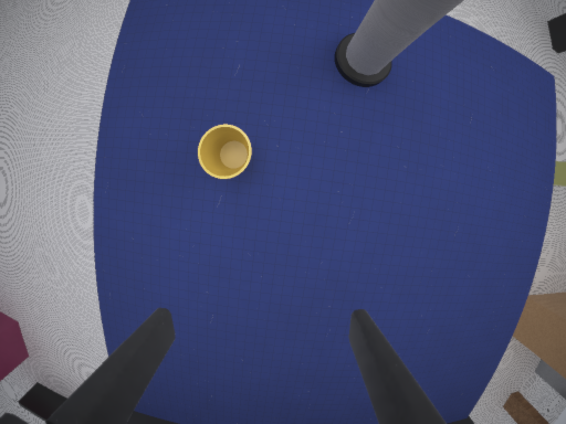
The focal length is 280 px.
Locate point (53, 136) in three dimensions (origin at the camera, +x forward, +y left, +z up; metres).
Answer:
(1.108, 1.252, 0.413)

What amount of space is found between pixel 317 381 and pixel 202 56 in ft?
2.006

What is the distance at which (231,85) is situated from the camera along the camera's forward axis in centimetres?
38.4

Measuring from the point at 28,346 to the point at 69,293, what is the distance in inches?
36.29

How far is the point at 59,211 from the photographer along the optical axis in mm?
1171

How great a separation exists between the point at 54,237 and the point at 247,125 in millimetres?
1501

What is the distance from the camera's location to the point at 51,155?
1123 millimetres

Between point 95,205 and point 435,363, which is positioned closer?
point 95,205

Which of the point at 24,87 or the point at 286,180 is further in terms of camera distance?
the point at 24,87

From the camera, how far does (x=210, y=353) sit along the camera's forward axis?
45.2 centimetres

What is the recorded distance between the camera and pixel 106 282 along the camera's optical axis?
0.428m

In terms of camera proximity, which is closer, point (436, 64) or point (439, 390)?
point (436, 64)

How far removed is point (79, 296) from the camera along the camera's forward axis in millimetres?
1247

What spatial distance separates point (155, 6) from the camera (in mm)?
355

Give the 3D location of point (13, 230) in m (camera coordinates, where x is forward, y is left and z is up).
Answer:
(1.181, 1.733, -0.117)

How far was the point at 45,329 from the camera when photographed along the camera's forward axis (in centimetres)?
128.8

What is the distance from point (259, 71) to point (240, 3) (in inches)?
5.28

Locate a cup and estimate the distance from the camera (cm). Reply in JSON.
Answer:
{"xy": [224, 151], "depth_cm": 39.5}
